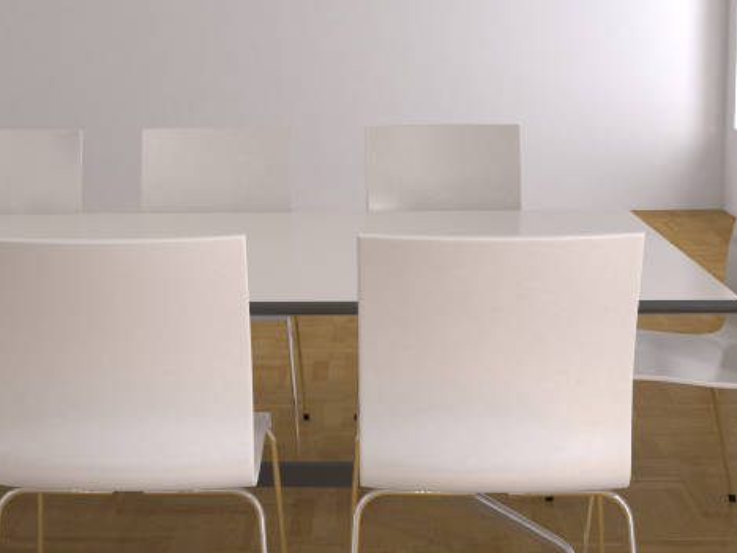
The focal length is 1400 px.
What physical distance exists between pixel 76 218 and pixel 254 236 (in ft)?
2.02

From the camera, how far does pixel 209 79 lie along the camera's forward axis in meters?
8.65

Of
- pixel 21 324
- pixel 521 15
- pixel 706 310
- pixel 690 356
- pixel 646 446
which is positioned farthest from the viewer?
pixel 521 15

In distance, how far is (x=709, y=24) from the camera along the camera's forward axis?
28.2 ft

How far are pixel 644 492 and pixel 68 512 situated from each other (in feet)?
5.02

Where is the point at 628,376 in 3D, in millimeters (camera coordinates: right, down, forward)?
(447, 171, 2460)

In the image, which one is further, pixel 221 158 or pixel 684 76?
pixel 684 76

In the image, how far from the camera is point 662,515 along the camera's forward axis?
12.0ft

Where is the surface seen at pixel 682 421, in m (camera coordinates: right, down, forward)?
(0.97, 0.45, 4.46)

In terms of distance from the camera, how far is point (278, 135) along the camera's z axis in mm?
4340

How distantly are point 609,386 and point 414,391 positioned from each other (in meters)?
0.34

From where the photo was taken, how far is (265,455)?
4116 mm

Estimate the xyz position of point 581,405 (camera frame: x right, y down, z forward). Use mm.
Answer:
(366, 221, 2457)

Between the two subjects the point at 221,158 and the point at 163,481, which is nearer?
the point at 163,481

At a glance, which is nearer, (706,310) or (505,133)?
(706,310)

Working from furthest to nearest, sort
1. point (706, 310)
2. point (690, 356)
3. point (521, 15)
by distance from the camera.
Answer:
point (521, 15)
point (690, 356)
point (706, 310)

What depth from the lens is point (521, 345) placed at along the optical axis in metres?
2.41

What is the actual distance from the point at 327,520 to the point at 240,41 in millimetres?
5453

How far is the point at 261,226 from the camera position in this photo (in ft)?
12.2

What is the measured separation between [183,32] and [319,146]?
3.62 feet

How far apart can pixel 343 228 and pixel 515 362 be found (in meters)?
1.33

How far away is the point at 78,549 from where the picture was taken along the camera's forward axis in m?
3.42

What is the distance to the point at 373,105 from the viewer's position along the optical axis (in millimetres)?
8685
